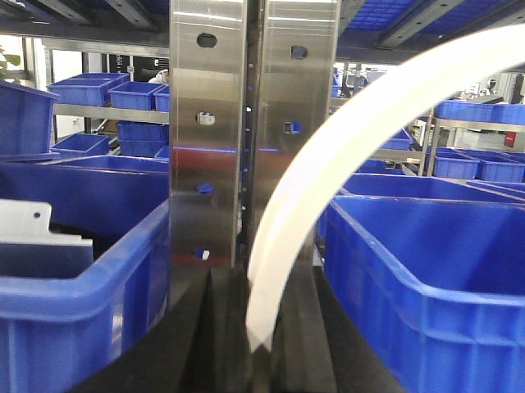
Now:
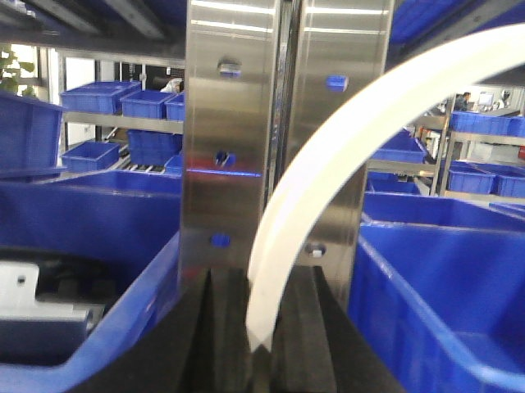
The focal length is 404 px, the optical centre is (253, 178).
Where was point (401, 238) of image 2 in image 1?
[377, 207]
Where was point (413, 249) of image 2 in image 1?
[388, 217]
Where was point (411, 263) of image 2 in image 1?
[387, 230]
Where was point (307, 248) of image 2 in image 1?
hidden
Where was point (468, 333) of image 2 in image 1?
hidden
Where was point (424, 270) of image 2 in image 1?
[399, 237]
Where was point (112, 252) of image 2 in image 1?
[107, 228]
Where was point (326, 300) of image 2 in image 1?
on the gripper
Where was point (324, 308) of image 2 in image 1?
on the gripper
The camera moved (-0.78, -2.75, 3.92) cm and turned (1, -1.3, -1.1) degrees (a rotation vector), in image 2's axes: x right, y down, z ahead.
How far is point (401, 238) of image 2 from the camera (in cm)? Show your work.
Same point in image 1: (377, 207)
Lens distortion: small
With the camera's turn undone = (377, 207) rotated by (-1, 1.3, 1.1) degrees = (387, 217)
Disparity in y = 217 - 238 = -21 px
Pixels from centre = 217 - 178 = 39 px
Depth = (focal length * move down - pixels from centre * move ahead) / disparity = (404 * (-2.75) - 39 * 3.92) / (-21) = (-1111 - 152.88) / (-21) = -1263.88 / (-21) = 60.2 cm
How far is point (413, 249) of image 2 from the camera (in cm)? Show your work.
Same point in image 1: (388, 217)
Lens distortion: small
With the camera's turn undone = (388, 217) rotated by (-1, 1.3, 1.1) degrees = (398, 227)
Disparity in y = 227 - 249 = -22 px
Pixels from centre = 227 - 178 = 49 px
Depth = (focal length * move down - pixels from centre * move ahead) / disparity = (404 * (-2.75) - 49 * 3.92) / (-22) = (-1111 - 192.08) / (-22) = -1303.08 / (-22) = 59.2 cm
